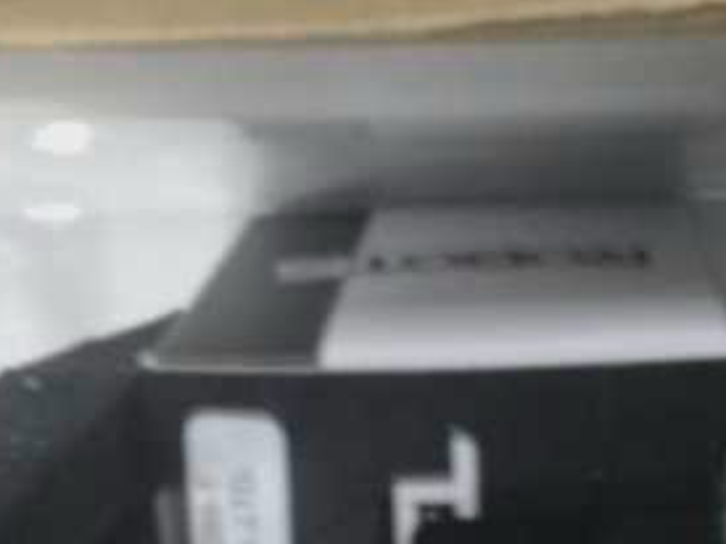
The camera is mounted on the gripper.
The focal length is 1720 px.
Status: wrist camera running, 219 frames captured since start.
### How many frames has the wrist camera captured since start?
The wrist camera has captured 219 frames since start.

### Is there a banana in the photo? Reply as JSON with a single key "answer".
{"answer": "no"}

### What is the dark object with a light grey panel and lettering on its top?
It looks like a box, probably some product's packaging.

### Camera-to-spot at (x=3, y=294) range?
194 mm

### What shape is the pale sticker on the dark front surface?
It looks like a rectangle with rounded corners.

